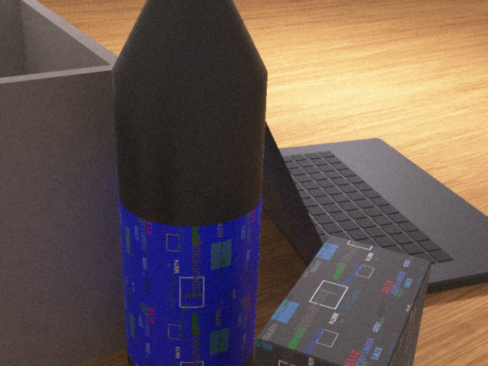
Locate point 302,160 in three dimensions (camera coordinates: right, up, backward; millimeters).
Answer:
(71, 28, -814)

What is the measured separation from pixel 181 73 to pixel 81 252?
175 mm

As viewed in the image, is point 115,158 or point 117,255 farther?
point 117,255

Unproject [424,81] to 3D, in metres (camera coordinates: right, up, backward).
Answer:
(0.318, 0.180, -1.172)

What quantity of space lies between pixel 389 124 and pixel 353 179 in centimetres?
23.5

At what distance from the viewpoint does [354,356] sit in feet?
0.956

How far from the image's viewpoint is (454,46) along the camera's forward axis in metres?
1.410

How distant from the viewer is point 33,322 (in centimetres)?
45.8

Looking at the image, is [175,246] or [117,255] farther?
[117,255]

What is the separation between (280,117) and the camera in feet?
3.219

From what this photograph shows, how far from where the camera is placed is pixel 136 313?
415 millimetres

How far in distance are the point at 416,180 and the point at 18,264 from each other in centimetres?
48.9

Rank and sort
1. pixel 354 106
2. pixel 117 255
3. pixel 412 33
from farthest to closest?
pixel 412 33 → pixel 354 106 → pixel 117 255

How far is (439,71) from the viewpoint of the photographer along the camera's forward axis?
123.2cm

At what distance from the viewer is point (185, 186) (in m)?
0.361

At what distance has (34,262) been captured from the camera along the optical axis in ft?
1.446

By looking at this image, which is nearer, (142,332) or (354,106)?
(142,332)

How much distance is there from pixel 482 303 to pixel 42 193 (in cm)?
38.4

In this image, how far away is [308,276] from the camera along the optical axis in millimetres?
347

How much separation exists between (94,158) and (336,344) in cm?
21.3

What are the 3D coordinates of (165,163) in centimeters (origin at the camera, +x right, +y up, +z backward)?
(-4.2, 1.0, -35.7)

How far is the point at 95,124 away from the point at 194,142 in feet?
0.334

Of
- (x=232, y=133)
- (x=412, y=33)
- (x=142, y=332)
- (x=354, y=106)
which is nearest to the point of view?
(x=232, y=133)
